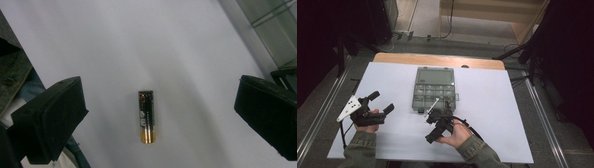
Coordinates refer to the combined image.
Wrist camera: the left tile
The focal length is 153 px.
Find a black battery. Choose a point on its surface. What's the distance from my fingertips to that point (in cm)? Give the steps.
Where the fingertips would meet: pixel (160, 92), depth: about 11.2 cm
Black battery: pixel (146, 117), depth: about 13.9 cm
Ahead = object depth - fingertip depth = 13.9 - 11.2 = 2.7 cm
Right of the fingertips: about -1.0 cm
Down from the fingertips: about 2.4 cm
Distance = sqrt(ahead^2 + right^2 + down^2) = sqrt(2.7^2 + (-1.0)^2 + 2.4^2) = 3.7 cm
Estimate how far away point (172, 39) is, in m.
0.15
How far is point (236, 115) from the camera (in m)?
0.14
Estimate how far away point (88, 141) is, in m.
0.16
